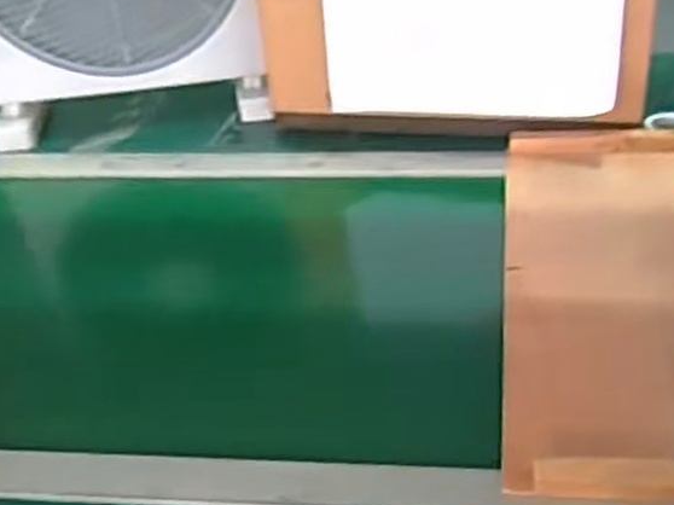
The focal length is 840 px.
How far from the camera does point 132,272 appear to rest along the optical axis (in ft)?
4.006

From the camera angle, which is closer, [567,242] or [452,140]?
[567,242]

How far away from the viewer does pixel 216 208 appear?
1116 millimetres

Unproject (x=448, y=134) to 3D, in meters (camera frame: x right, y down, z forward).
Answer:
(0.127, -0.131, 0.942)

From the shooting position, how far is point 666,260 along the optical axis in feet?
2.289

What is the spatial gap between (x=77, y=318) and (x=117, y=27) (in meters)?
0.457

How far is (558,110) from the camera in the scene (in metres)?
0.862

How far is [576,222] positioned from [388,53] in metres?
0.277

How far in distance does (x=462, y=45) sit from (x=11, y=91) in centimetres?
54.5

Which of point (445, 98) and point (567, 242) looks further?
point (445, 98)

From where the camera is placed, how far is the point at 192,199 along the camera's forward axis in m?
1.122

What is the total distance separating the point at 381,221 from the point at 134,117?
339mm

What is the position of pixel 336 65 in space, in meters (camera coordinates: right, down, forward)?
(0.002, -0.200, 0.920)

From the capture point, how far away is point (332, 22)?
0.901 metres

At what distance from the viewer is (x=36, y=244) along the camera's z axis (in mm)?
1191

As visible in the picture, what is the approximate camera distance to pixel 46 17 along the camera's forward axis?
101.7 centimetres

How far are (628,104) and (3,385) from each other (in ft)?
3.309

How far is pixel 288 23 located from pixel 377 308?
1.180ft

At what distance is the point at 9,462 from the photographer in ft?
1.950

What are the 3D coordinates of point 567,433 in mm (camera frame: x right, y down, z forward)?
(158, 124, 561)
